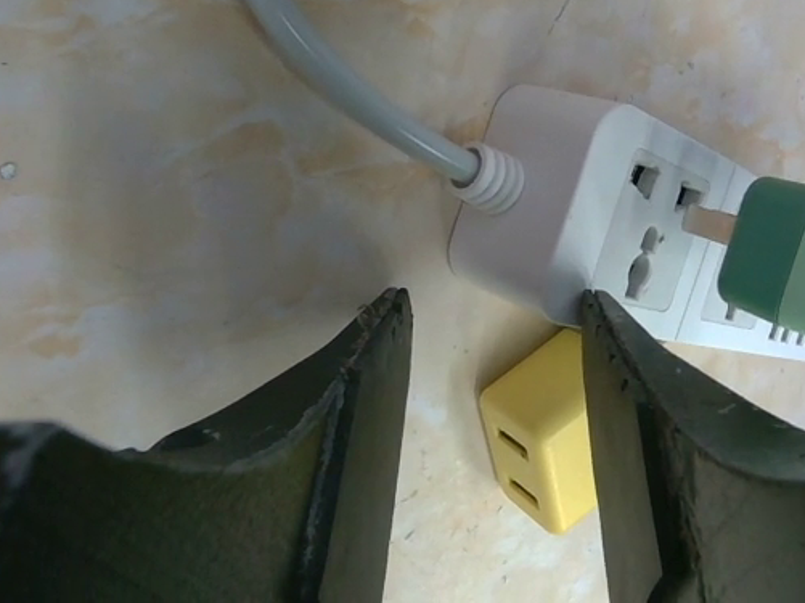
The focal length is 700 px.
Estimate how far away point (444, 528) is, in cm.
18.4
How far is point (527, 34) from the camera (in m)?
0.16
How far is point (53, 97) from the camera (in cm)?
10.3
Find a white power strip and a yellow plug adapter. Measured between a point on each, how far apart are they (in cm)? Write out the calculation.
White power strip: pixel (590, 233), depth: about 14.5 cm
Yellow plug adapter: pixel (532, 409), depth: about 16.8 cm
Gap in the image plane: about 4.4 cm
Depth gap = 16.8 - 14.5 = 2.3 cm
Distance = sqrt(gap in the image plane^2 + depth gap^2) = sqrt(4.4^2 + 2.3^2) = 5.0 cm
